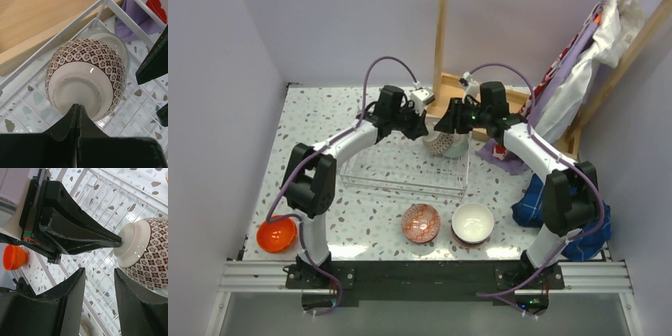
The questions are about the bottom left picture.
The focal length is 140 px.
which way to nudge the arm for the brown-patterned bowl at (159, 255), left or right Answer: For the brown-patterned bowl at (159, 255), it's right.
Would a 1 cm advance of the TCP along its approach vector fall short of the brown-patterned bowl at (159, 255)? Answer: yes
